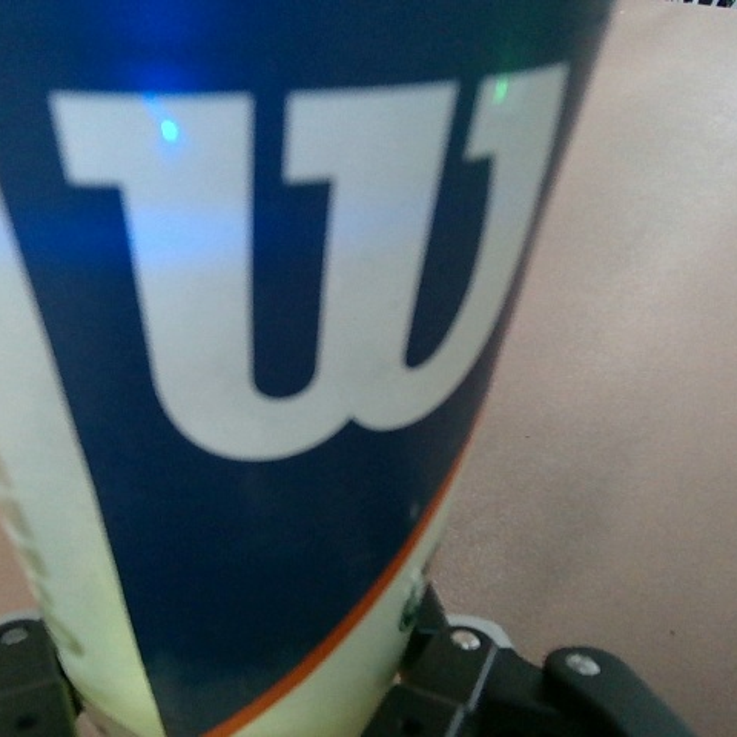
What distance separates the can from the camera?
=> Estimated at 4.9 centimetres.
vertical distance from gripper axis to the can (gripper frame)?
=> Just 8.3 centimetres up.
